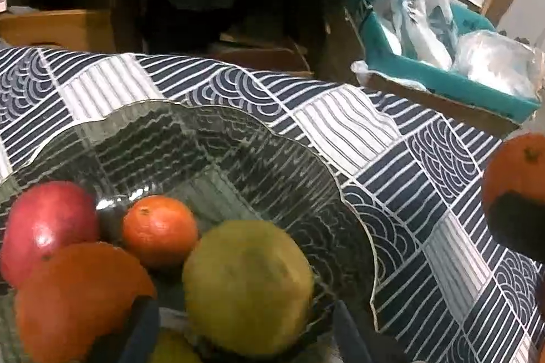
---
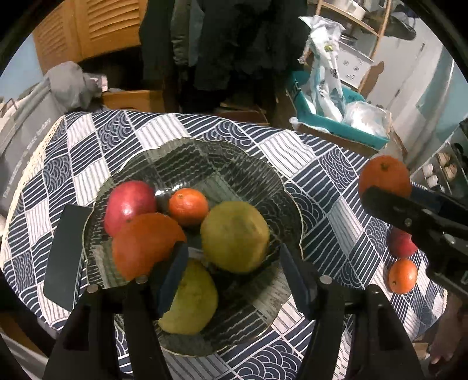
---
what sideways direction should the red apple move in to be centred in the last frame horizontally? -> right
